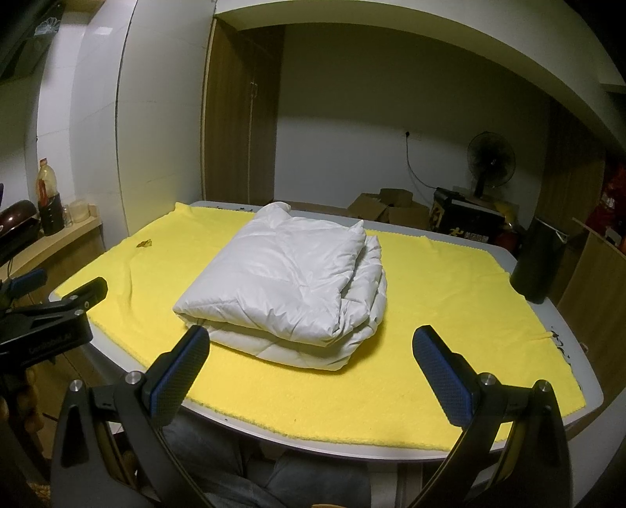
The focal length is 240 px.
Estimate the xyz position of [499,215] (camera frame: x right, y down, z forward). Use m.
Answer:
(1.464, -0.337, 1.423)

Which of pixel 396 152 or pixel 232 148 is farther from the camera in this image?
pixel 396 152

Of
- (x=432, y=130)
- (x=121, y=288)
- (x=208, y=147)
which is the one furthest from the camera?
(x=432, y=130)

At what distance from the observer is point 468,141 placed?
153.3cm

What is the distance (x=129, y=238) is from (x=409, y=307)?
34.51 inches

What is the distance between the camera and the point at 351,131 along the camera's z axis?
1.746 metres

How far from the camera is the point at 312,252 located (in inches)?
15.57

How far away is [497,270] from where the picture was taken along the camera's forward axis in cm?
68.2

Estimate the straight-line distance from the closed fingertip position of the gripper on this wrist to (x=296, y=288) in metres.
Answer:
0.205

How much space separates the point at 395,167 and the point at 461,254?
4.281 feet

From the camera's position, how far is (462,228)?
1.551 m

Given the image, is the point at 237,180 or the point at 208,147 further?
the point at 237,180

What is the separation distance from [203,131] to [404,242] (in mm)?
976

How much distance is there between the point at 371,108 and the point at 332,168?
0.625 m

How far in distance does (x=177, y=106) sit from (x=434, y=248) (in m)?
1.101

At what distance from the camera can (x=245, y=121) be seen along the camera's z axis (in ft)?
4.185

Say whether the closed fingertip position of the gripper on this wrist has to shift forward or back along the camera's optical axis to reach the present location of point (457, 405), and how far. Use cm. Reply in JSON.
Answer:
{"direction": "back", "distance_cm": 6.1}

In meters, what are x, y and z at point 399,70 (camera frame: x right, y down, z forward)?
(0.711, -1.517, 1.390)

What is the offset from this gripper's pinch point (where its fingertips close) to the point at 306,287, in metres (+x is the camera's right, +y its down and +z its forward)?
(-0.007, 0.003, 0.207)

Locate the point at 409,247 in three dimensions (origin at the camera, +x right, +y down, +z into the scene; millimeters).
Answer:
(327, -41, 759)

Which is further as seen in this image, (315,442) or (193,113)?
(193,113)

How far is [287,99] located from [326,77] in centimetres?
38.0

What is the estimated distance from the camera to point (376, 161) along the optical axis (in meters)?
1.824

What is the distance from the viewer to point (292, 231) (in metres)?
0.458

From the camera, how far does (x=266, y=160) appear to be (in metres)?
1.786

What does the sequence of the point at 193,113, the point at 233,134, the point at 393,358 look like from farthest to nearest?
the point at 233,134, the point at 193,113, the point at 393,358

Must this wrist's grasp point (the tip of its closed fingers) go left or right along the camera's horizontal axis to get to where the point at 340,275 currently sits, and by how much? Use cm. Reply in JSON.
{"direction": "right", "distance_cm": 4.3}
